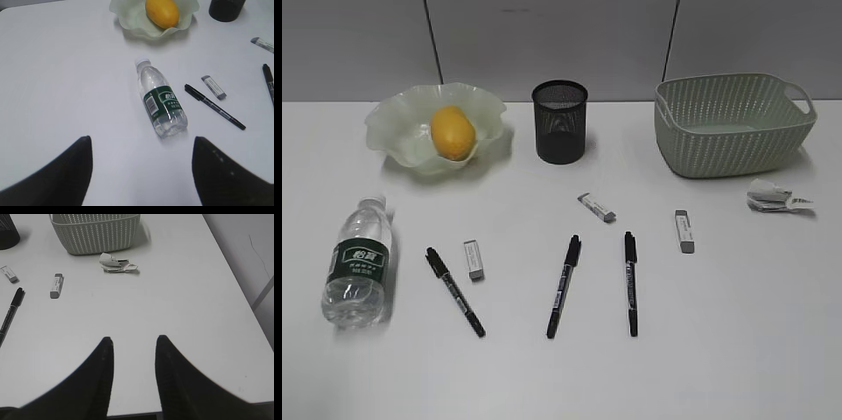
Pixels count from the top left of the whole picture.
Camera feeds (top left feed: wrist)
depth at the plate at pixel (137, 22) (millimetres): 536
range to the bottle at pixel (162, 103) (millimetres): 349
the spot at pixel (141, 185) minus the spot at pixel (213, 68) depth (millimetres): -116
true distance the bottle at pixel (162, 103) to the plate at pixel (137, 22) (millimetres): 277
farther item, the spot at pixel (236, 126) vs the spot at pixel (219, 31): spot at pixel (219, 31)
